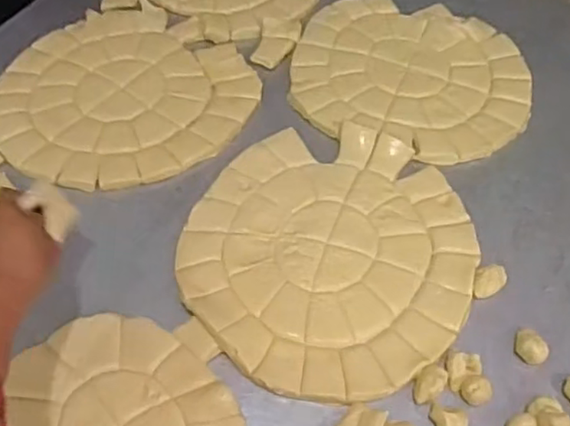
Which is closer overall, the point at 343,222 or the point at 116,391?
the point at 116,391

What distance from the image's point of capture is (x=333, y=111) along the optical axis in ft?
2.594

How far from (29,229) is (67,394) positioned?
0.160m

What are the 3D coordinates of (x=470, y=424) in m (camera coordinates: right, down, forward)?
(0.170, 0.196, 0.542)

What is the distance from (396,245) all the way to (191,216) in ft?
0.742

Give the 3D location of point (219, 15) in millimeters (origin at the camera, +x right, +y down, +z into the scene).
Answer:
(-93, -274, 911)

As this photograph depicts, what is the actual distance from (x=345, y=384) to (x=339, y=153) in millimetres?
294

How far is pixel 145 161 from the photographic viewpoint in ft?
2.436

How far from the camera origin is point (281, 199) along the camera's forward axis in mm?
695

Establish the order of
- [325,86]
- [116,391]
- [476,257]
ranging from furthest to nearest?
[325,86] → [476,257] → [116,391]

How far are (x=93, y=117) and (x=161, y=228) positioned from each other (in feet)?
0.651

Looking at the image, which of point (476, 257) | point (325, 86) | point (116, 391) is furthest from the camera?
point (325, 86)

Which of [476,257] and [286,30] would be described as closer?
[476,257]

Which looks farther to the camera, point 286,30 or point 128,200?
point 286,30

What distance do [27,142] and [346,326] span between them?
44.7 centimetres

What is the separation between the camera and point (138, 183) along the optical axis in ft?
2.372

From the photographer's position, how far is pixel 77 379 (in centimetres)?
56.1

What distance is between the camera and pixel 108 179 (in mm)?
723

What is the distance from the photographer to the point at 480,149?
76.0 centimetres

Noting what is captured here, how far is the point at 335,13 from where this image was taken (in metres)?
0.912

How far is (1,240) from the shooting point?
19.26 inches

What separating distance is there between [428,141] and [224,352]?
365 mm

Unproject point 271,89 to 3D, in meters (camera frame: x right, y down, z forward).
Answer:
(-0.018, -0.156, 0.822)
